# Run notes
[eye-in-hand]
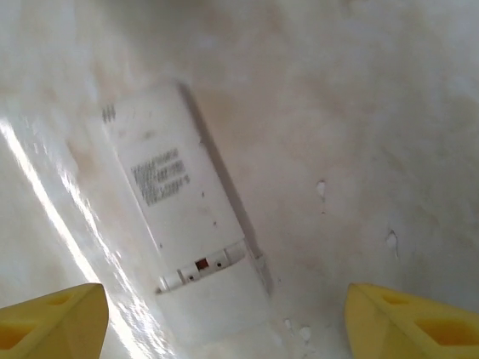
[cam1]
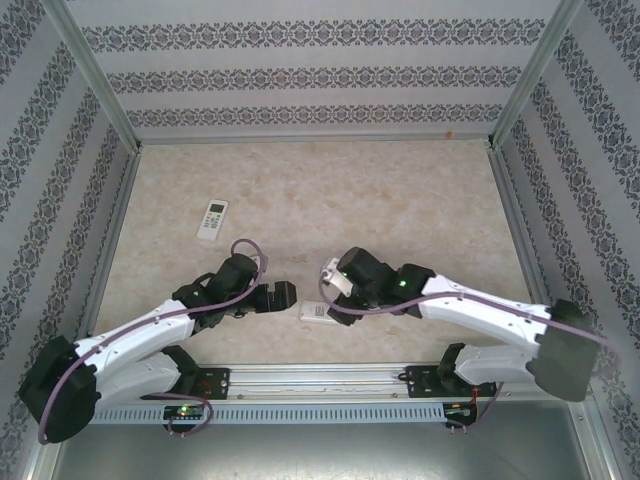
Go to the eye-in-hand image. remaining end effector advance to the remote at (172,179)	0.084 m
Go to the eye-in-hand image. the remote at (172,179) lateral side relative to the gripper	left
